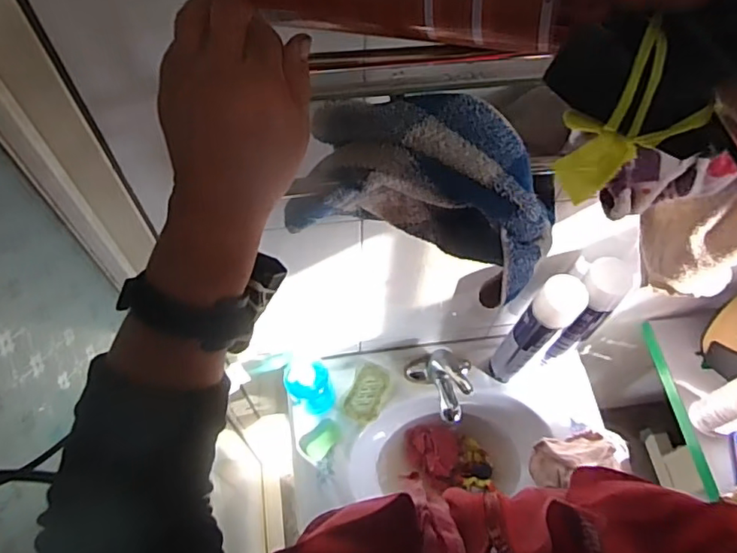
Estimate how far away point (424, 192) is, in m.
0.436
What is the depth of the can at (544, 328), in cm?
92.1
